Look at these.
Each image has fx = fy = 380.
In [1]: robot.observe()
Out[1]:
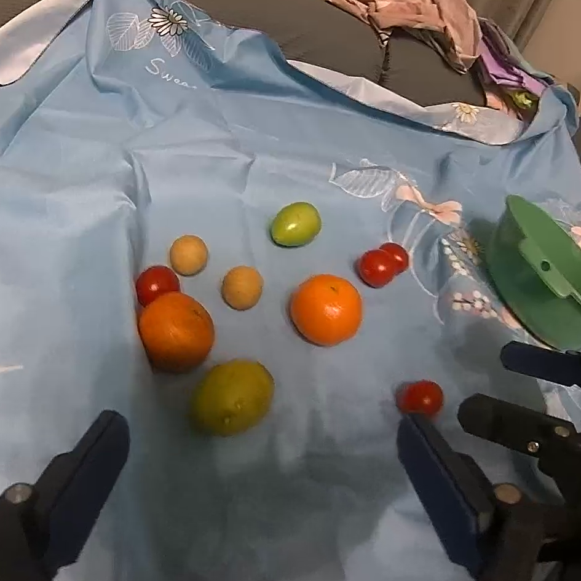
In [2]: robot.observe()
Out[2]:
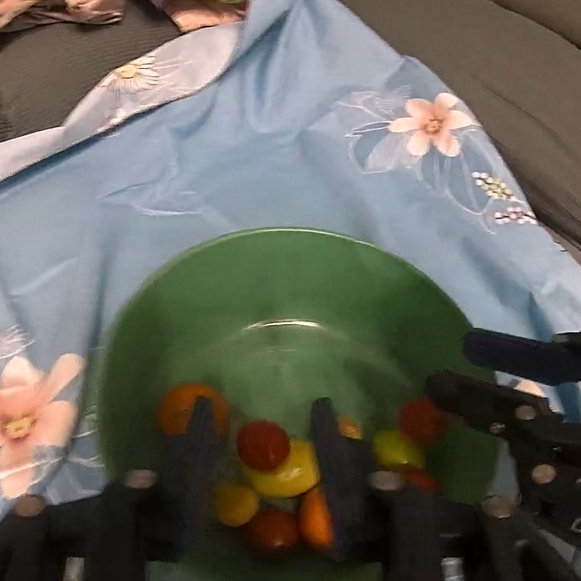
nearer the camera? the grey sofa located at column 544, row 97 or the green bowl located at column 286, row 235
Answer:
the green bowl
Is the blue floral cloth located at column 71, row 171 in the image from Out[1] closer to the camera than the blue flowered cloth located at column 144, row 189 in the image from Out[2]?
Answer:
yes
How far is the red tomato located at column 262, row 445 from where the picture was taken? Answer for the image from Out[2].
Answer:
18.3 cm
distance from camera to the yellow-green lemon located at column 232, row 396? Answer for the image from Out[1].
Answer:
17.1 cm
